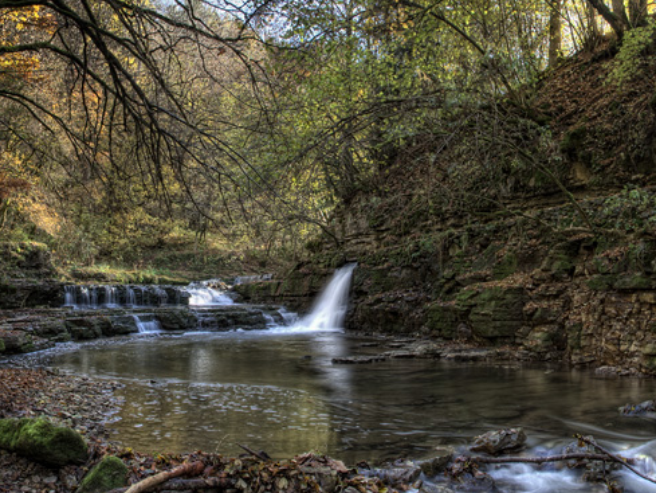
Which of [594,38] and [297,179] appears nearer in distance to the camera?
[297,179]

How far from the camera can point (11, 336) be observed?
46.5ft

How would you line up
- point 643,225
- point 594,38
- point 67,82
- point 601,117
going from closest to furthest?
point 67,82
point 643,225
point 601,117
point 594,38

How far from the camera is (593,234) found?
1231cm

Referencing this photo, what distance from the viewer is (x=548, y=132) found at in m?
11.2

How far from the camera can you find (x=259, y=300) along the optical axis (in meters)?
24.1

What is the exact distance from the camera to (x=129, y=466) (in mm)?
4852

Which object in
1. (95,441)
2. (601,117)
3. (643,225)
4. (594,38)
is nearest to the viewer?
(95,441)

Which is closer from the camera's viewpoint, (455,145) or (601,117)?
(455,145)

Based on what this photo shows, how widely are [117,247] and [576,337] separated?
2644 centimetres

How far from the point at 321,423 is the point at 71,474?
3445 millimetres

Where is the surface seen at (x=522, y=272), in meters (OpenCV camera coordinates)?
(4.73, 0.62, 13.86)

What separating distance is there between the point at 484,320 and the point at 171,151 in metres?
9.15

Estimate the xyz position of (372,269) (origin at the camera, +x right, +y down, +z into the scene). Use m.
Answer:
(1.52, 0.76, 19.22)

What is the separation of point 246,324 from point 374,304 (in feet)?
16.3

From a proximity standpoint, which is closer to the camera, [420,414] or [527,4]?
[420,414]

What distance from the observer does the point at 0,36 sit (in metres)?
9.75

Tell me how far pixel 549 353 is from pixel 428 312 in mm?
4155

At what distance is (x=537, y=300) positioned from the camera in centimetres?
1283

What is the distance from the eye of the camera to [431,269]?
17012mm

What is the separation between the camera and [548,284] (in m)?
12.9

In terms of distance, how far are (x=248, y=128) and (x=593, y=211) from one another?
9.43 meters

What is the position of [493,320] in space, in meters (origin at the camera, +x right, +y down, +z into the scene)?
(3.86, 1.71, 13.33)
